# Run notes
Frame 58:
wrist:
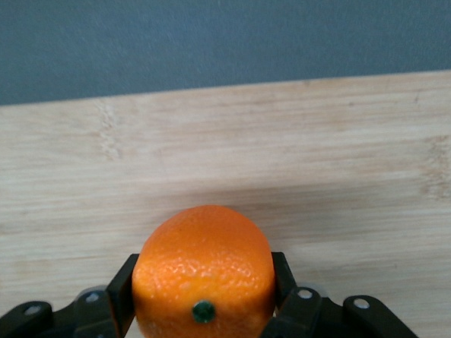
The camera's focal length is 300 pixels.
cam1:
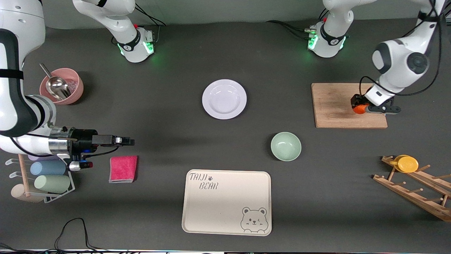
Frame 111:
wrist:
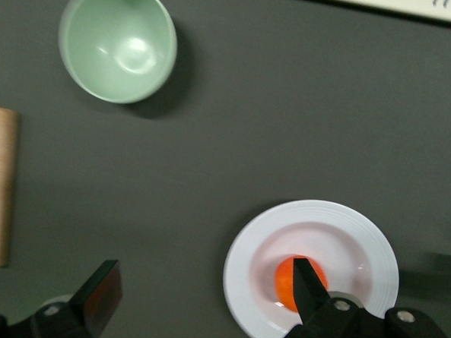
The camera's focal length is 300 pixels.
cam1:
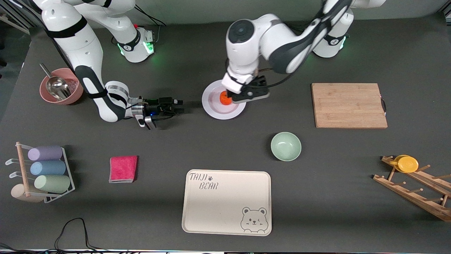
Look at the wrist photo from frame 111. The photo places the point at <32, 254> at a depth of 44.5 cm.
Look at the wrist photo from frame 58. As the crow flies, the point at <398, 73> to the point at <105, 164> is 16.9 cm.
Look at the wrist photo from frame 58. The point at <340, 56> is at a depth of 16.9 cm.
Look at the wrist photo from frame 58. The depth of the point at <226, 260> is 11.8 cm.
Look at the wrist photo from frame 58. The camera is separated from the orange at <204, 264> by 11.6 cm.
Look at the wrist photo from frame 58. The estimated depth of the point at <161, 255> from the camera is 12.0 cm.
